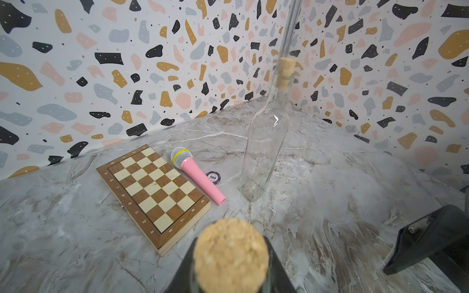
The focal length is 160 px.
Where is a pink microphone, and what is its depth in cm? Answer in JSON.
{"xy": [184, 163], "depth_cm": 39.1}
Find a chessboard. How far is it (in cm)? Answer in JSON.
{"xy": [165, 204], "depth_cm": 31.9}
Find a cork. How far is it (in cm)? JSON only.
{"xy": [287, 63], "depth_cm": 21.5}
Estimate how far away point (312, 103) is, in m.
0.747
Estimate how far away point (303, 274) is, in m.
0.289
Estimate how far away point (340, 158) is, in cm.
52.8
